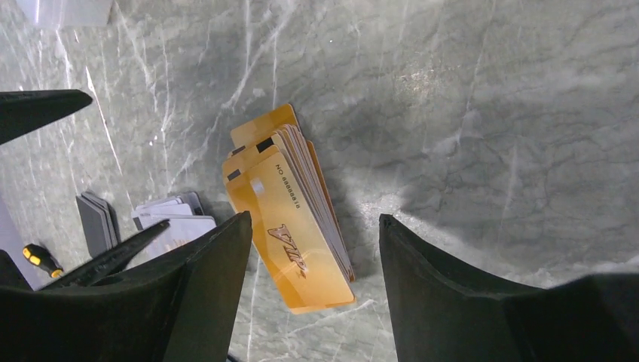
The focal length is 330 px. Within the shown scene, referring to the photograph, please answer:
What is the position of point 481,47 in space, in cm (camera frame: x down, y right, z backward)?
(-4.8, 5.7, -12.0)

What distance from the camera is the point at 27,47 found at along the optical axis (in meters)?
0.338

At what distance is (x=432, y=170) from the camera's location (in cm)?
14.4

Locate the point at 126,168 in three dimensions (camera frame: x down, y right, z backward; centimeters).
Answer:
(-1.0, -18.5, -30.1)

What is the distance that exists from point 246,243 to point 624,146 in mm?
141

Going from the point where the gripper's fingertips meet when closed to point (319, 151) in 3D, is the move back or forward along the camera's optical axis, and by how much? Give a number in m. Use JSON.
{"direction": "forward", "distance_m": 0.025}

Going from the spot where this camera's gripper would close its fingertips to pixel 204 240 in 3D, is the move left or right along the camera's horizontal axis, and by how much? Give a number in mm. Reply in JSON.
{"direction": "left", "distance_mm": 34}

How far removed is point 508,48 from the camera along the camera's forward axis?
0.115 meters

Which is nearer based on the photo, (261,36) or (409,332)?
(409,332)

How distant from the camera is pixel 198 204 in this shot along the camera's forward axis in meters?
0.250

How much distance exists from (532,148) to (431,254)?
6.3 cm

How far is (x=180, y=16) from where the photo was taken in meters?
0.200

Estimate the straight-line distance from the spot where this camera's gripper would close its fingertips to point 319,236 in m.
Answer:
0.022

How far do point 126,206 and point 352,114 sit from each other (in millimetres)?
276

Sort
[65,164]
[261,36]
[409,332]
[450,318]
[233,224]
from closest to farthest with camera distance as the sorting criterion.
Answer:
[450,318]
[409,332]
[233,224]
[261,36]
[65,164]

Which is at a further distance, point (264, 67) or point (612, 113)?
point (264, 67)

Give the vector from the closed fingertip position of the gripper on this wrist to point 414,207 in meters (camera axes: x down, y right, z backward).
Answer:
(-0.005, 0.048, -0.005)

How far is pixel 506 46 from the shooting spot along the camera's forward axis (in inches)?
4.54

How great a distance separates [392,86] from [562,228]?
87 mm

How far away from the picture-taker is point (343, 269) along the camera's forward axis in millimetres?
169

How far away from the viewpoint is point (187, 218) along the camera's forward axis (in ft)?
0.793

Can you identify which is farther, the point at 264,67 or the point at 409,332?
the point at 264,67

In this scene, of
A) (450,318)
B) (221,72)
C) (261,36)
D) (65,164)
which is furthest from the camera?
(65,164)

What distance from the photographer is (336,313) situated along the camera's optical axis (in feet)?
0.676

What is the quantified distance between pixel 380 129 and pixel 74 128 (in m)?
0.344

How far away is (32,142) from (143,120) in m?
0.286

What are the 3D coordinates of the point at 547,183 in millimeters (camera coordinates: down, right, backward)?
(2, 83, -121)
